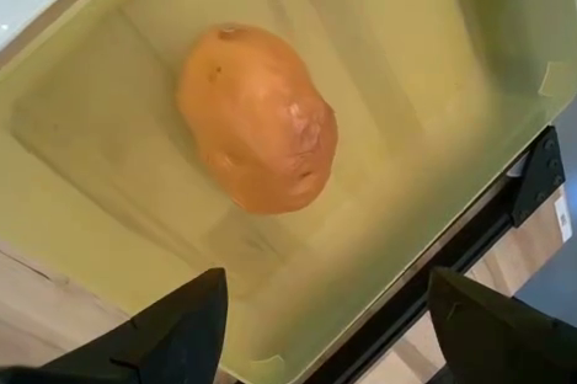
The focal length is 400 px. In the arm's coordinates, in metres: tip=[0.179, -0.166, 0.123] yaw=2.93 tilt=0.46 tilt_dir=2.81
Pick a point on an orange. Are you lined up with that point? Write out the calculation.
Orange: pixel (257, 116)
Going straight down, the gripper lands at: (227, 189)
Gap right in the image: about 0.009 m
Gap up in the image: about 0.035 m
Image right, in the arm's axes = (cos(yaw), sin(yaw)) = (cos(2.93), sin(2.93)) = (-0.978, 0.210)
Image up, in the arm's axes = (-sin(yaw), cos(yaw)) = (-0.210, -0.978)
Move = gap right * image right + gap up * image up = 0.009 * (-0.978, 0.210) + 0.035 * (-0.210, -0.978) = (-0.016, -0.032) m
New position = tip + move = (0.179, -0.166) + (-0.016, -0.032) = (0.163, -0.198) m
Length of the move = sqrt((-0.016)^2 + (-0.032)^2) = 0.036 m
Lined up (within 0.02 m)? 0.036 >= 0.02, so no
